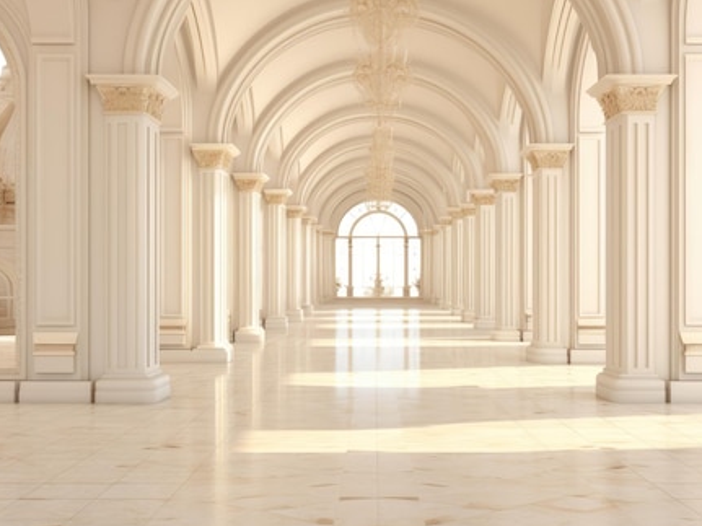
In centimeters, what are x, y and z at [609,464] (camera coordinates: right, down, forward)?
(179, 139, 667)

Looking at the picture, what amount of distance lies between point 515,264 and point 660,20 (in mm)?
10484

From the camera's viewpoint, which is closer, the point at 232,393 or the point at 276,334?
the point at 232,393

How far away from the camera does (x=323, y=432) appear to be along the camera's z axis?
815 cm

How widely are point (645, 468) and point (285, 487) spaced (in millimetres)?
2470

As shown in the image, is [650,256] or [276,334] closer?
[650,256]

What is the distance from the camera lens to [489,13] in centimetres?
1559

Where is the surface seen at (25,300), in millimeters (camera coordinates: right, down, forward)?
(-3375, 388, 10166)

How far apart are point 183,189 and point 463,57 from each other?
282 inches

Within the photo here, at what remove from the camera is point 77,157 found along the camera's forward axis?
33.4 feet

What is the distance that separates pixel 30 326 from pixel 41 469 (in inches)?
152

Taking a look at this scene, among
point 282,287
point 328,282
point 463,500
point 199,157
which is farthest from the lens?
point 328,282

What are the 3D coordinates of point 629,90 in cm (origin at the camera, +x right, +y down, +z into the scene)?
(290, -180, 1006)

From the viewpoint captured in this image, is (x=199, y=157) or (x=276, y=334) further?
(x=276, y=334)

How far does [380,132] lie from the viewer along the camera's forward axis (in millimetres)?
20721

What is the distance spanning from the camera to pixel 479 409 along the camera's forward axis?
9624mm

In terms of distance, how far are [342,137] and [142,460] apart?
2573 cm

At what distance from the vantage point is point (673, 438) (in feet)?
25.5

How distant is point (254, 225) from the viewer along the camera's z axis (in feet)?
65.4

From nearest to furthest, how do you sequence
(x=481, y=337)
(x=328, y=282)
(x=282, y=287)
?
(x=481, y=337)
(x=282, y=287)
(x=328, y=282)

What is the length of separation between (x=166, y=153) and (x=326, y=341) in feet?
20.9

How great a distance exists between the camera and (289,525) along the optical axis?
5.03 meters

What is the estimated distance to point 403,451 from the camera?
7.21 m
